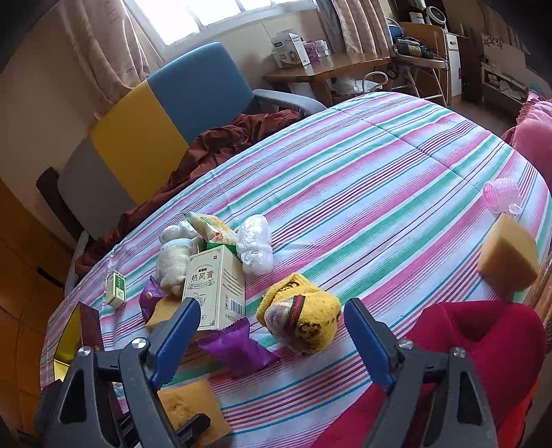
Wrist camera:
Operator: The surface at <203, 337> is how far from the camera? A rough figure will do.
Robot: The depth is 17 cm.
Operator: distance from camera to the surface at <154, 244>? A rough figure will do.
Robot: I'd say 38 cm.
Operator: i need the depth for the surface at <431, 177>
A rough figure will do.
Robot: Somewhere near 23 cm.
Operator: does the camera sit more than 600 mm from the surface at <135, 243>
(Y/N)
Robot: N
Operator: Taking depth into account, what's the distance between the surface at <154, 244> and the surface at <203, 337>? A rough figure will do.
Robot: I get 28 cm.
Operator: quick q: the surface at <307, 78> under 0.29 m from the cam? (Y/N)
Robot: N
